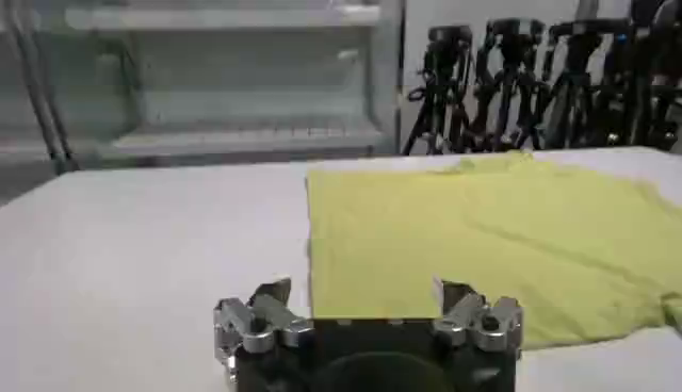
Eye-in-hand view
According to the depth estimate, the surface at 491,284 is 0.333 m from the camera.
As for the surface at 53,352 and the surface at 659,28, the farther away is the surface at 659,28.
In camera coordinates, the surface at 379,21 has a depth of 1.060 m.
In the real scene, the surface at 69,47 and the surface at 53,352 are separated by 1.252 m, point to point.
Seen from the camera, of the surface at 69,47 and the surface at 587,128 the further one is the surface at 587,128.
